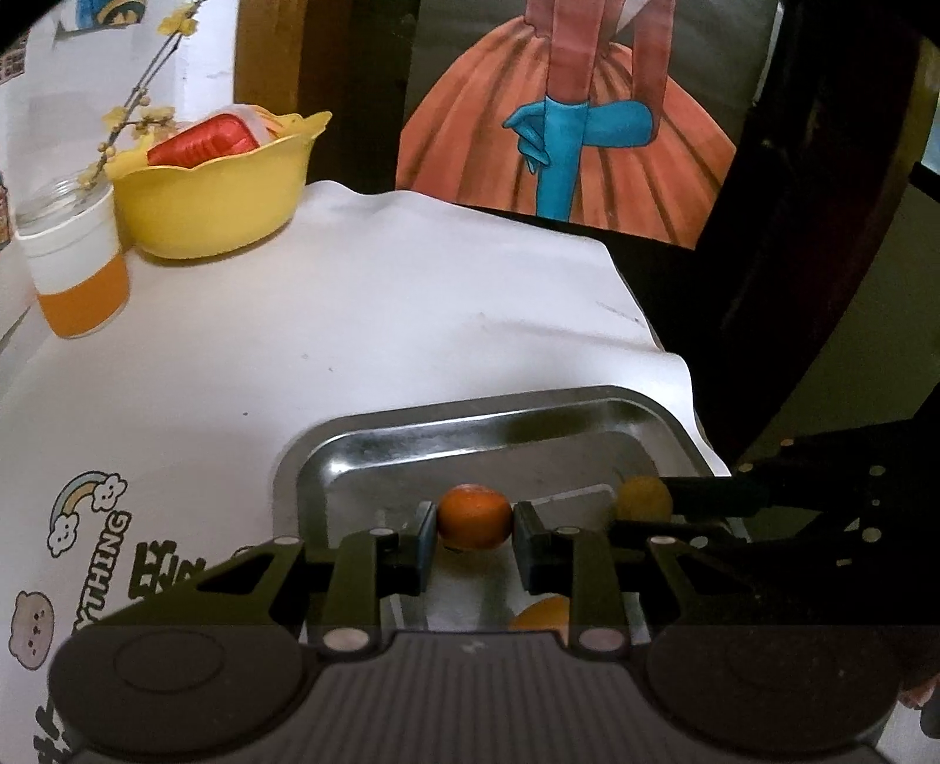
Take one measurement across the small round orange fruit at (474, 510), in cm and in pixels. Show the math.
True size: about 2.3 cm
Opposite edges: (474, 485), (474, 549)
Size in the image = 549 - 485 = 64 px
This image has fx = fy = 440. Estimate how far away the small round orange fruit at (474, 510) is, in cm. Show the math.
Depth = focal length * true size / size in the image = 440 * 2.3 / 64 = 15.8 cm
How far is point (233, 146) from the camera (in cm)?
24.0
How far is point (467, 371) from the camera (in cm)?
25.2
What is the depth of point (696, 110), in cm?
54.6
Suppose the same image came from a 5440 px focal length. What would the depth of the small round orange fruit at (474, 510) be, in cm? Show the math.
Depth = focal length * true size / size in the image = 5440 * 2.3 / 64 = 195.5 cm
